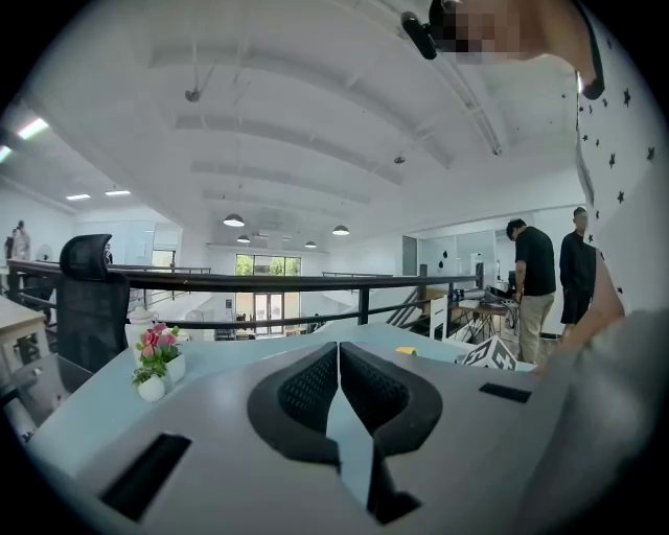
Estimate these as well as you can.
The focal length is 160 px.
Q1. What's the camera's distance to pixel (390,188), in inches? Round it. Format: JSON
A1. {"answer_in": 180}

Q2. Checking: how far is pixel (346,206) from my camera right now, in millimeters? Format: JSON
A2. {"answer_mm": 5694}

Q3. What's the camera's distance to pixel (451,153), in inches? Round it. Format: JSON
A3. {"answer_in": 101}

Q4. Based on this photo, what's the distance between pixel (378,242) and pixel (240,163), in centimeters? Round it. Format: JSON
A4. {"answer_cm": 471}

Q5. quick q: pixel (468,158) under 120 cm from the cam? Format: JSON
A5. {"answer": false}

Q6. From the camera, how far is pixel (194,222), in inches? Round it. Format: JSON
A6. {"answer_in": 167}

